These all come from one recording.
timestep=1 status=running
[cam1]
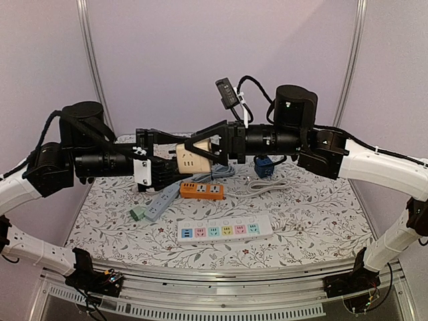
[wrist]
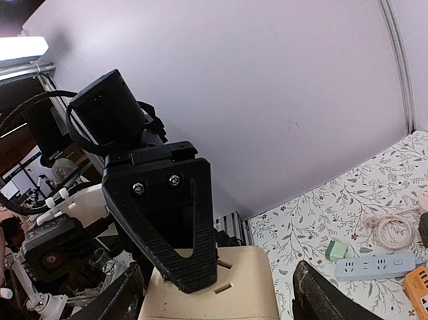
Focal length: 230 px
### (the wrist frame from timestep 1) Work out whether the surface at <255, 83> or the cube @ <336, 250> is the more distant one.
the surface at <255, 83>

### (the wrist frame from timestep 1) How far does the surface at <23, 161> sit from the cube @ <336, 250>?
182.3 inches

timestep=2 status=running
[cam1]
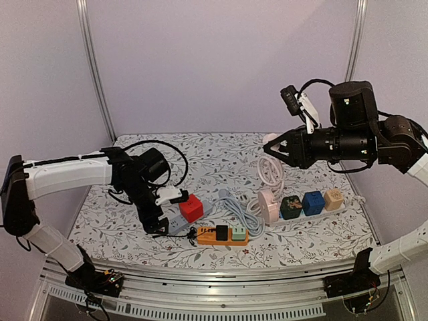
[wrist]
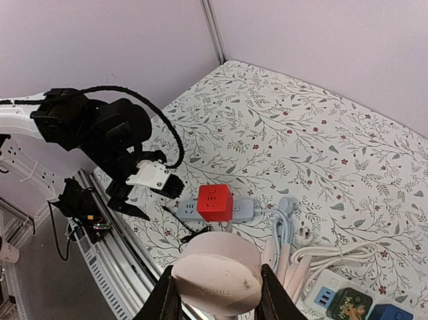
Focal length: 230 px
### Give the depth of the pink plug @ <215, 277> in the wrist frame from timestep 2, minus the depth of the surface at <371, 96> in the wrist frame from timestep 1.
-20.5 inches

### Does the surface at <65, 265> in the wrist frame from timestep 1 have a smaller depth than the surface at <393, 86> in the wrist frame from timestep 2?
yep

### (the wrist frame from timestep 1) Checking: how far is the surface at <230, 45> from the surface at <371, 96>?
18.6 inches

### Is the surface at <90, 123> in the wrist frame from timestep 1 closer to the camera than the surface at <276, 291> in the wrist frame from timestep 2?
nope

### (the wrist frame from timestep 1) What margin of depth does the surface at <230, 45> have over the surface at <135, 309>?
18.0 inches

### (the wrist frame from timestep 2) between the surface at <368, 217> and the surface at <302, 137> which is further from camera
the surface at <302, 137>

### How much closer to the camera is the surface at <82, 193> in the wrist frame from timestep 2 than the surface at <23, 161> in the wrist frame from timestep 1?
101.6 inches

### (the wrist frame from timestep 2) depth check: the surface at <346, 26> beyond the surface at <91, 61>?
nope

